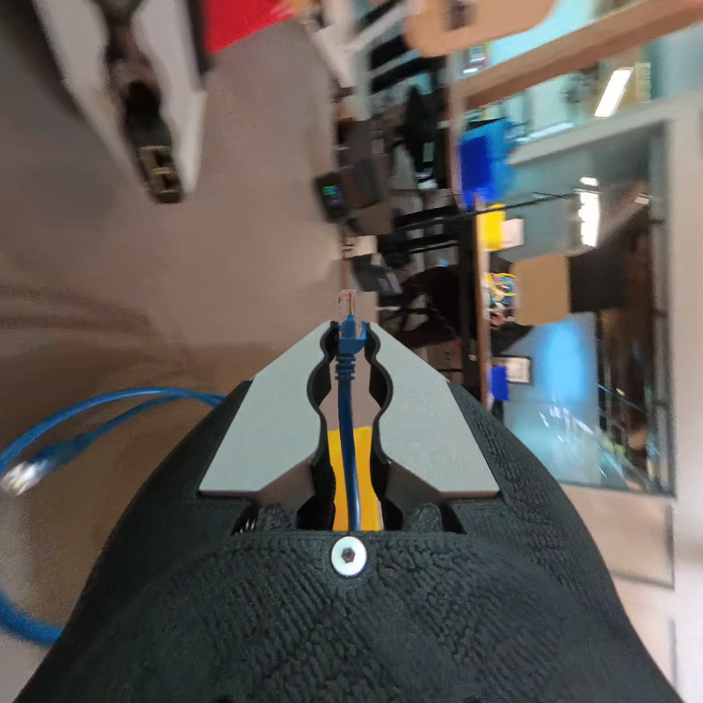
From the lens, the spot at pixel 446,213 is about two hundred centimetres away.
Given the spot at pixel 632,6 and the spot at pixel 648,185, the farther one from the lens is the spot at pixel 648,185.
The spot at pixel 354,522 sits sixteen centimetres from the camera.
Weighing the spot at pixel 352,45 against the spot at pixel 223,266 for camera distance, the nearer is the spot at pixel 223,266.
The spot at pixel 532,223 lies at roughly three hundred thirty-four centimetres from the camera.
